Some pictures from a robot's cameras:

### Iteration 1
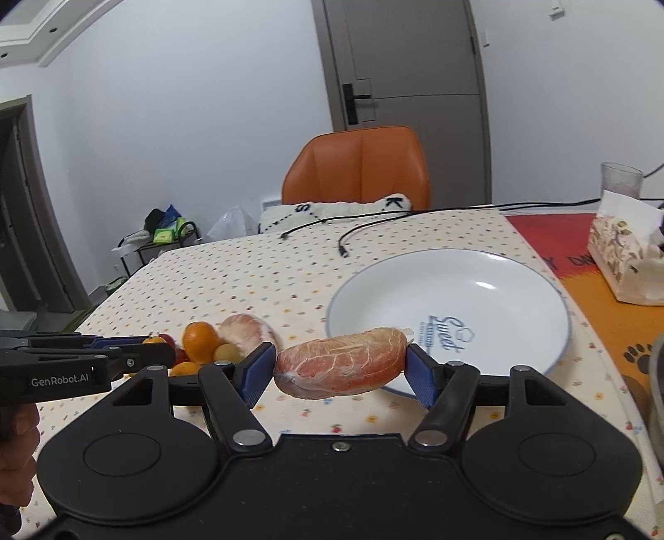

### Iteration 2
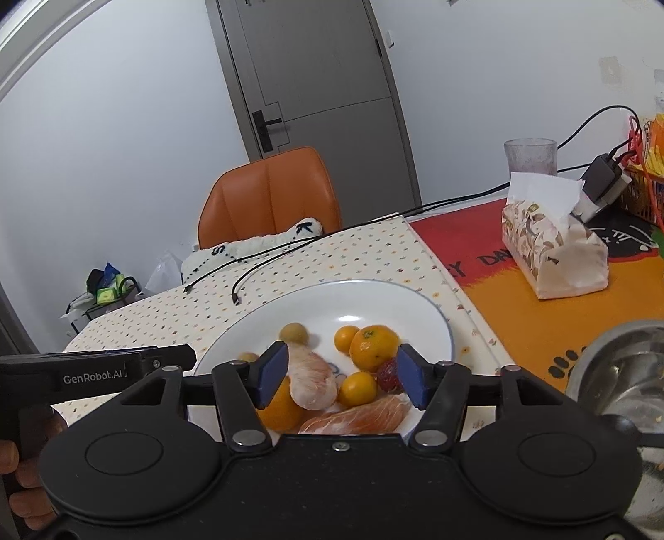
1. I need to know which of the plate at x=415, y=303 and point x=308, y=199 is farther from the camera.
point x=308, y=199
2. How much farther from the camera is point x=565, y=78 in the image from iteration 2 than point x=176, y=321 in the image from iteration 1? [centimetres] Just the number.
9.6
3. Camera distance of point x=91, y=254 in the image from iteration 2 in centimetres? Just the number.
160.6
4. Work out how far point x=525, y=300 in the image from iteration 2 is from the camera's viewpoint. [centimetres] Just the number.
26.4
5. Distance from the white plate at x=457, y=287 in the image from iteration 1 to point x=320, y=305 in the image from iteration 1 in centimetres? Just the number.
15.1
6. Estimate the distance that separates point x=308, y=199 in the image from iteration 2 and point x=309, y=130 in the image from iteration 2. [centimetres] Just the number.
92.7
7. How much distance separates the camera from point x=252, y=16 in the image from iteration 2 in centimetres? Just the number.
120.5
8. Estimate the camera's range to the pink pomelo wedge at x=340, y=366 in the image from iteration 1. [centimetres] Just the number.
12.3
